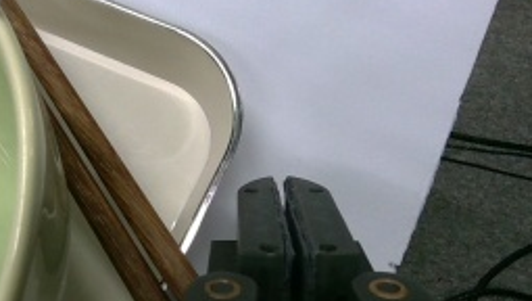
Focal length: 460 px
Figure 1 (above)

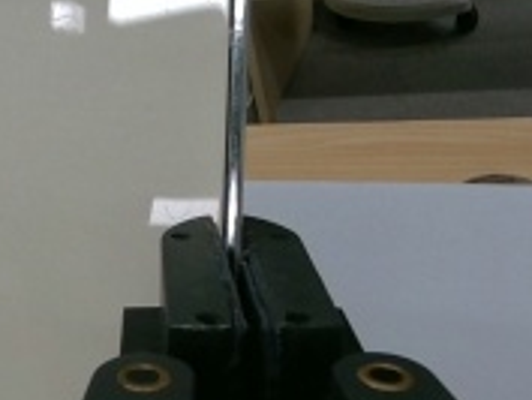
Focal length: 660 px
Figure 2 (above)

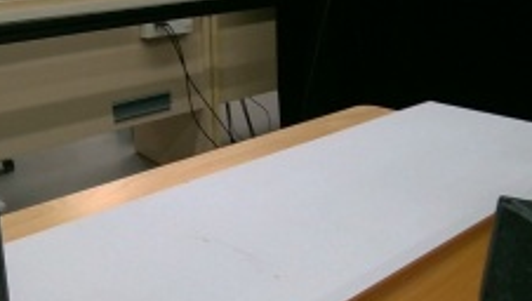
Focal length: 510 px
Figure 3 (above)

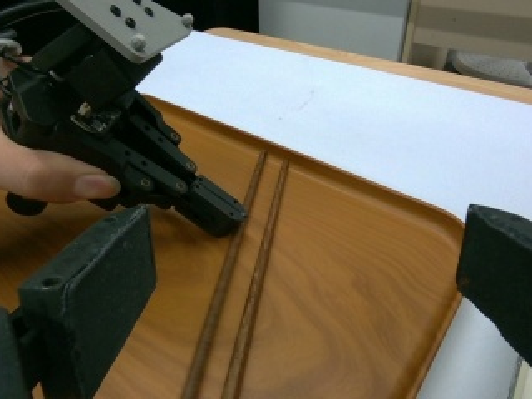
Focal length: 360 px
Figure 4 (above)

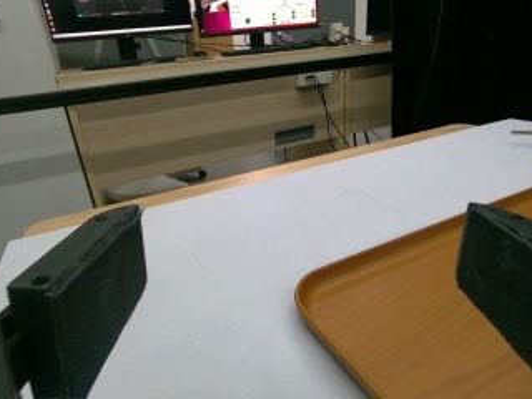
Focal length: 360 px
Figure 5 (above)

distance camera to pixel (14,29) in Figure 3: 0.990 metres.
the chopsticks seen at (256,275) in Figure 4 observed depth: 0.211 metres.
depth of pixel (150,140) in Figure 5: 1.383 metres.
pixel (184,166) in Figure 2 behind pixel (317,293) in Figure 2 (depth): 0.041 metres.
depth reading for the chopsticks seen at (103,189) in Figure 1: 0.094 metres.
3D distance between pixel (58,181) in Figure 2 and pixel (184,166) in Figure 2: 0.034 metres.
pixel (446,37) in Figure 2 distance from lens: 1.799 metres.
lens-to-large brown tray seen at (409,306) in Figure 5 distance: 0.234 metres.
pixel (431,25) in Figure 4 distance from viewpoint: 1.297 metres.
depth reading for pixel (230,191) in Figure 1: 0.127 metres.
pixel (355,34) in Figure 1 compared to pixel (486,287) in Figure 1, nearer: Pixel (355,34) in Figure 1.
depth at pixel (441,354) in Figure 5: 0.198 metres.
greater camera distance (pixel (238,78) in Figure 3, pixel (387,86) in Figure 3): Pixel (238,78) in Figure 3.
